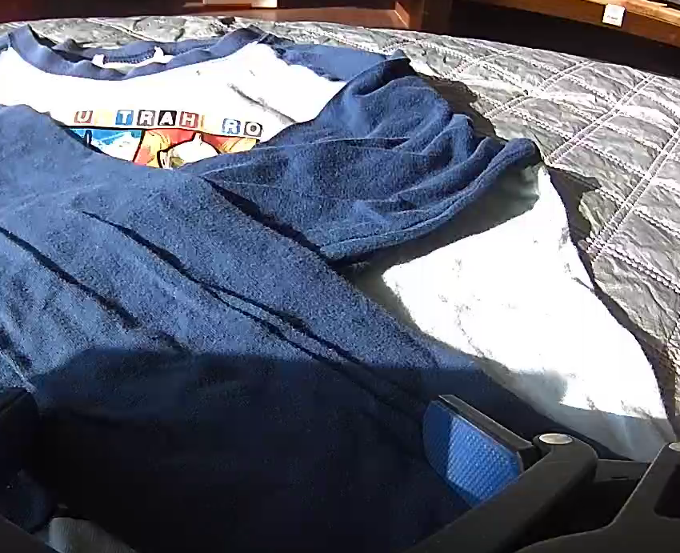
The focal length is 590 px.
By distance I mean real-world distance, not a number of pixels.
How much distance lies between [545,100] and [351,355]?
28.3 cm

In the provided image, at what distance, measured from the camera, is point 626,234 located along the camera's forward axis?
0.257m

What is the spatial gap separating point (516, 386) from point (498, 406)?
0.013 meters

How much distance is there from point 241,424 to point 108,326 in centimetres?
4.9

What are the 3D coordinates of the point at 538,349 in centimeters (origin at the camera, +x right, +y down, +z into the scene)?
(6.5, 2.3, 18.6)

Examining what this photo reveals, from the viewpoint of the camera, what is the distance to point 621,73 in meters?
0.451

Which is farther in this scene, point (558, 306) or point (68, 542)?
point (558, 306)

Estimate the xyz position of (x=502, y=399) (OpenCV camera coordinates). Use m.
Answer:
(0.047, 0.035, 0.165)

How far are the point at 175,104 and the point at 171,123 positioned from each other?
15 millimetres

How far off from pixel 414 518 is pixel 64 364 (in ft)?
0.323

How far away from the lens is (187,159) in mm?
252

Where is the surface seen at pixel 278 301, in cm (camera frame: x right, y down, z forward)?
(-1.8, 0.7, 17.8)

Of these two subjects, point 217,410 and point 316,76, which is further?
point 316,76

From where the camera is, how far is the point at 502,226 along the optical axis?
240mm

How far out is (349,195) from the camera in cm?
23.4

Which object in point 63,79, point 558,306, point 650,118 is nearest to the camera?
point 558,306

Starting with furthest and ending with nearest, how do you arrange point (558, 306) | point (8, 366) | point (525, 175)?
point (525, 175)
point (558, 306)
point (8, 366)

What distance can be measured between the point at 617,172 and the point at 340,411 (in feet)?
0.789

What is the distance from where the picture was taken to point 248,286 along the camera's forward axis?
18.1 cm

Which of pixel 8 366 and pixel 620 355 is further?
pixel 620 355

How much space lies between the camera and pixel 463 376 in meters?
0.171

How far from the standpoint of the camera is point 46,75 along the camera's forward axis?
1.026 feet

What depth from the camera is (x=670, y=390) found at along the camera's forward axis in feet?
0.602
